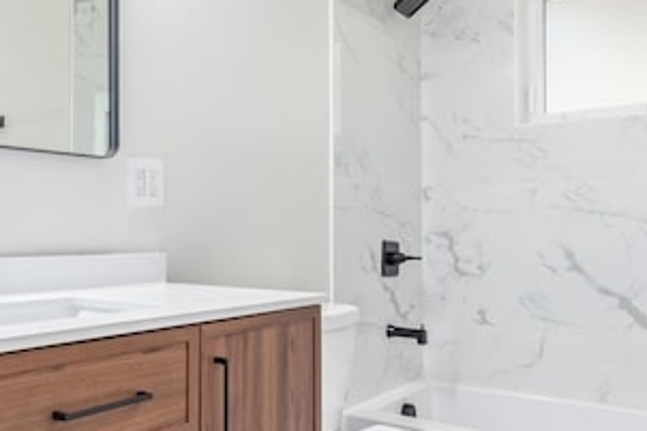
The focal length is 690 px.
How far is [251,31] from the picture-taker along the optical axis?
2.06 meters

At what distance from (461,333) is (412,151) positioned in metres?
0.78

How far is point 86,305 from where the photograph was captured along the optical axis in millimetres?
1281

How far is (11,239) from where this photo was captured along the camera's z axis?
4.42 ft

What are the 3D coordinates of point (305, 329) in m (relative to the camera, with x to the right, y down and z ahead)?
(-0.04, 0.22, 1.38)

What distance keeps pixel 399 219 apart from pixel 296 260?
775 mm

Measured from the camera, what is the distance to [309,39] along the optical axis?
7.68 feet

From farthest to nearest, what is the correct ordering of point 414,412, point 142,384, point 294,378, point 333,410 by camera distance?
point 414,412 → point 333,410 → point 294,378 → point 142,384

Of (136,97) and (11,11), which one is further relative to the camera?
(136,97)

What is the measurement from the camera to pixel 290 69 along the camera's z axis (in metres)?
2.24

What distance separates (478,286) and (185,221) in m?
1.57

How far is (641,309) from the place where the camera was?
2697 millimetres

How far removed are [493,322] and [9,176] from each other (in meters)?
2.12

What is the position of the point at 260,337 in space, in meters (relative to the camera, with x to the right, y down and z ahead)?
(-0.12, 0.22, 1.24)

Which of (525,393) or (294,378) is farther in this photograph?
(525,393)

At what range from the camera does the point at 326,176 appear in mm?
2420

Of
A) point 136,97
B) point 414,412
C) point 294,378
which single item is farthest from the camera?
point 414,412

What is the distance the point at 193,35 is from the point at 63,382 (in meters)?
1.21

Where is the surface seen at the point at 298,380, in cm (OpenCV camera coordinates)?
(-5, 32, 135)

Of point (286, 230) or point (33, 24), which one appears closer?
point (33, 24)

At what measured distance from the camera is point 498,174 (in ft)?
9.70

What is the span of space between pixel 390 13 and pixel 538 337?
139cm

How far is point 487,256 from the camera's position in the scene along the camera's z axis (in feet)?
9.75
